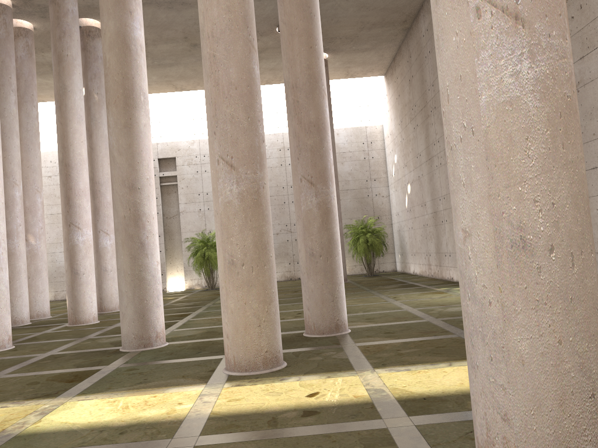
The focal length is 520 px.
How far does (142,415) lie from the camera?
5.35 m

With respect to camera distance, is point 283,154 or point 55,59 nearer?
point 55,59

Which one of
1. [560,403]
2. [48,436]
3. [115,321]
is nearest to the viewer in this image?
[560,403]

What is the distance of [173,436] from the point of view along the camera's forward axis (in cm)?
462

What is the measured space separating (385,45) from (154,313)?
18145mm

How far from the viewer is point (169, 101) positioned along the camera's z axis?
2906cm

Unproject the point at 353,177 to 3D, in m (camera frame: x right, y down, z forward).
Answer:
(3.00, -2.61, 28.80)

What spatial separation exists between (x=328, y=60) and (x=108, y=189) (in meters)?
12.2

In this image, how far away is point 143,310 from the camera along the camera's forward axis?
949cm

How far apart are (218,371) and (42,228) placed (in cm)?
1372

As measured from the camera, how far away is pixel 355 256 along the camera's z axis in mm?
28555

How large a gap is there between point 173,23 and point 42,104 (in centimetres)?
1345

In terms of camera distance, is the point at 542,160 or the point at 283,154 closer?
the point at 542,160

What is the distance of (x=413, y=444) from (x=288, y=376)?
271 cm

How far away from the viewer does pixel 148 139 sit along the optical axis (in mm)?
9907

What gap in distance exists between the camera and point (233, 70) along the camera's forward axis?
7.00 m

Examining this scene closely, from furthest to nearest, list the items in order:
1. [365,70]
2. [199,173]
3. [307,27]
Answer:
[199,173]
[365,70]
[307,27]

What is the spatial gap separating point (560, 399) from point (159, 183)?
2752 centimetres

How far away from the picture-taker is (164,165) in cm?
2885

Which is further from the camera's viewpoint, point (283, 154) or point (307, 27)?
point (283, 154)

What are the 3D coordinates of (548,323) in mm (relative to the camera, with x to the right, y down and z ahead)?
(1373, 549, 2855)

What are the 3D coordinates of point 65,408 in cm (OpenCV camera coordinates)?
(-265, 209, 586)

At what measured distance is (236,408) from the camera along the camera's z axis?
5.29 m
